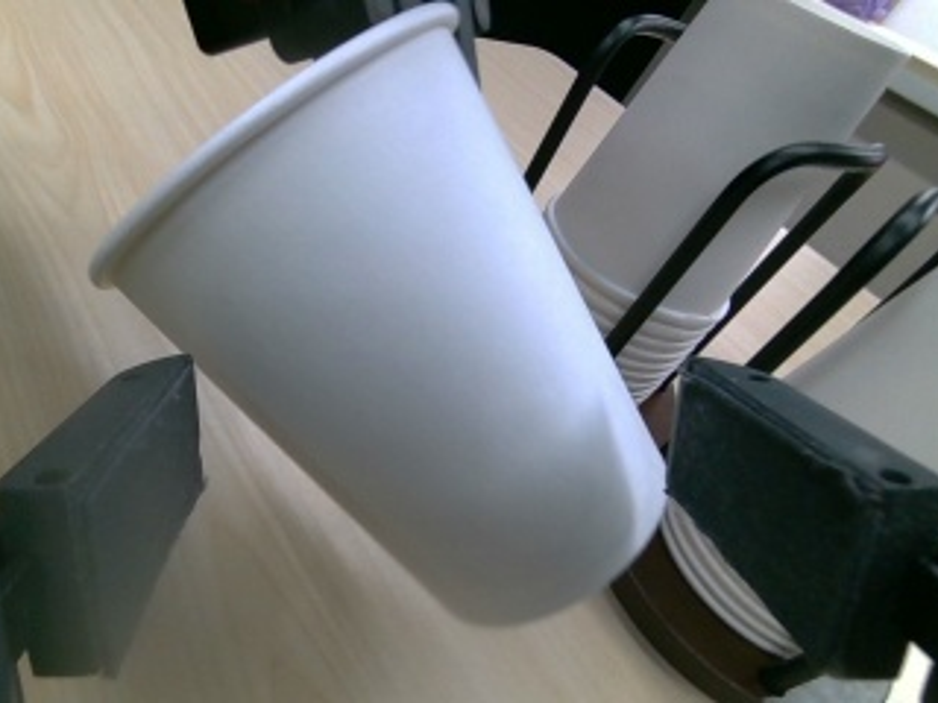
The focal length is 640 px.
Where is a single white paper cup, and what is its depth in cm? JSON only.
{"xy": [391, 320], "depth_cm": 9.0}
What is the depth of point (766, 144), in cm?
17.6
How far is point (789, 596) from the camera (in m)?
0.075
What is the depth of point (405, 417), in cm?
9.5
